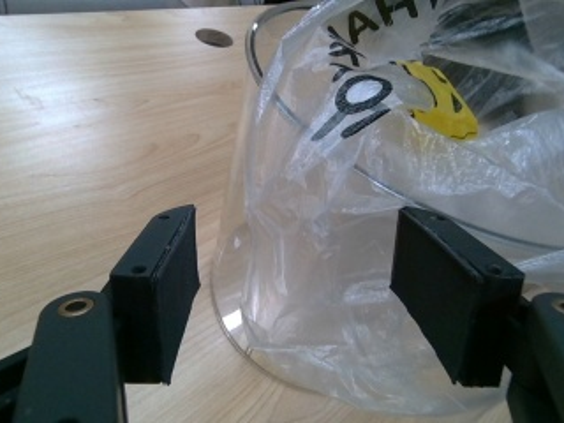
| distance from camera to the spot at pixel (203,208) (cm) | 29.1 |
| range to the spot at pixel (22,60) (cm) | 34.7 |
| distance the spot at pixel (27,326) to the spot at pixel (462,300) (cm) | 21.7 |
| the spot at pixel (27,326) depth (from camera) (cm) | 19.9 |
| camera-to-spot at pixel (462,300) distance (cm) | 7.6 |
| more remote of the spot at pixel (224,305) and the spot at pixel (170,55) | spot at pixel (170,55) |
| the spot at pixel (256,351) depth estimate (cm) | 22.9 |
